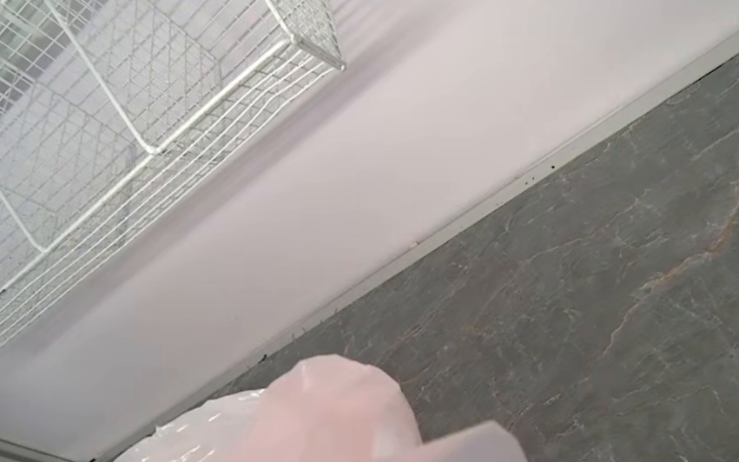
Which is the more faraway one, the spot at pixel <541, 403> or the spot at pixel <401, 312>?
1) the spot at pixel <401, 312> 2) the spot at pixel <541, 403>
1
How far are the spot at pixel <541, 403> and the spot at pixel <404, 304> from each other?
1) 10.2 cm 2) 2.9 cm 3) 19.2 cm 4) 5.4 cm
3
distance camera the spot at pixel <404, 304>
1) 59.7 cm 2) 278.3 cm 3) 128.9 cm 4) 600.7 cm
1
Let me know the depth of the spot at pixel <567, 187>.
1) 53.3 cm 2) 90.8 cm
1
